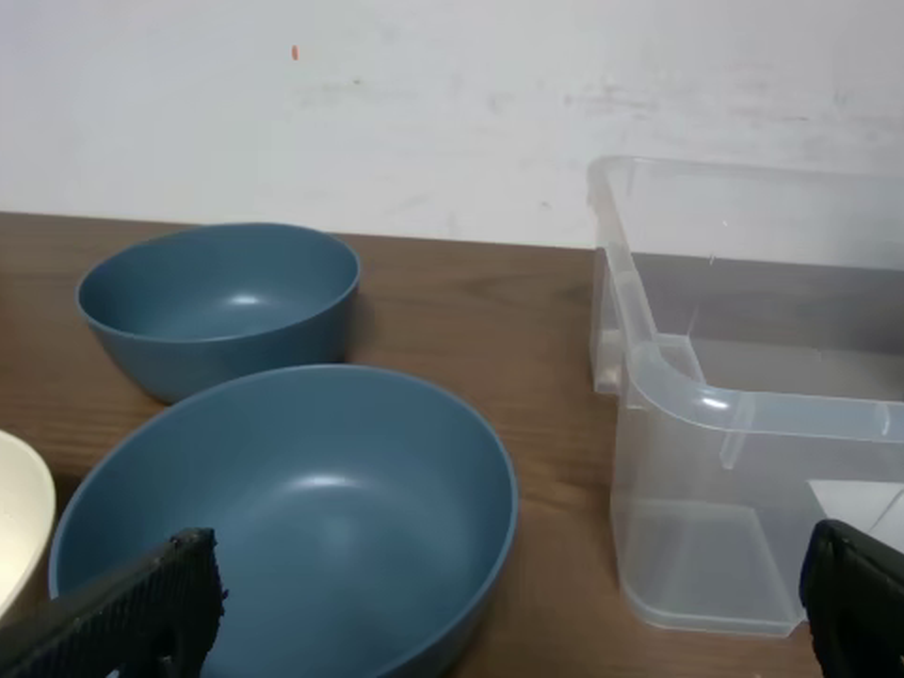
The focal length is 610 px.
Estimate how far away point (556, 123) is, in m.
0.549
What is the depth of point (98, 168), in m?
0.588
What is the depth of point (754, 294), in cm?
44.3
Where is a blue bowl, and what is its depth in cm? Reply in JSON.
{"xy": [217, 304], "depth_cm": 46.2}
